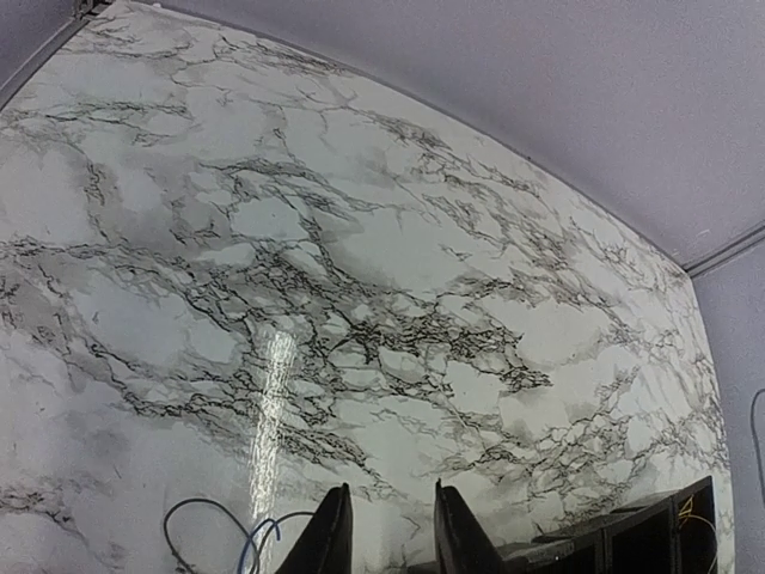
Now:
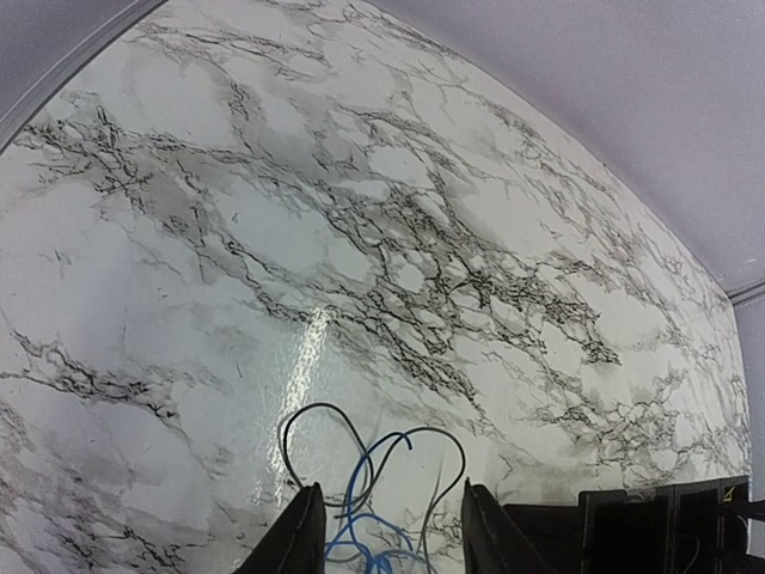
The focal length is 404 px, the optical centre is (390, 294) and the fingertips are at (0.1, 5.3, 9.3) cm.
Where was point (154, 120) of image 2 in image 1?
[16, 223]
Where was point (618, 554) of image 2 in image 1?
out of view
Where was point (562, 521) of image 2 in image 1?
out of view
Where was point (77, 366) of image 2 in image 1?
out of view
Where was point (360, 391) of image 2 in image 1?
[236, 477]
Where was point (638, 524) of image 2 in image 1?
out of view
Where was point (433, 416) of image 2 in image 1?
[319, 489]
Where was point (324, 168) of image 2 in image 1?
[182, 242]
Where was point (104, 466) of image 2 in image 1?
[22, 569]
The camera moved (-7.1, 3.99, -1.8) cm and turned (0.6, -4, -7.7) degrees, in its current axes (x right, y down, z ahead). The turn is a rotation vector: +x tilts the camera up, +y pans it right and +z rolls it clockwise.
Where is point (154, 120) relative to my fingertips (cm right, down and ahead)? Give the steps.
Match in image 1: (16, 223)
Lens distortion: too large to triangulate
Estimated depth ≈ 22.5 cm
Right of the camera ≈ -16.0 cm
Down from the camera ≈ -11.9 cm
From the fingertips = (right, down, depth) - fingertips = (-16.0, -11.9, 22.5) - (0.1, 5.3, 9.3) = (-16.1, -17.2, 13.2) cm
Between the fingers? no
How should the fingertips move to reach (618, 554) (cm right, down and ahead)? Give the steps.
Match in image 1: out of view, so can't triangulate
Estimated depth ≈ 17.8 cm
Right of the camera ≈ 13.5 cm
Down from the camera ≈ 15.3 cm
From the fingertips = (right, down, depth) - fingertips = (13.5, 15.3, 17.8) - (0.1, 5.3, 9.3) = (13.4, 10.0, 8.5) cm
Between the fingers? no
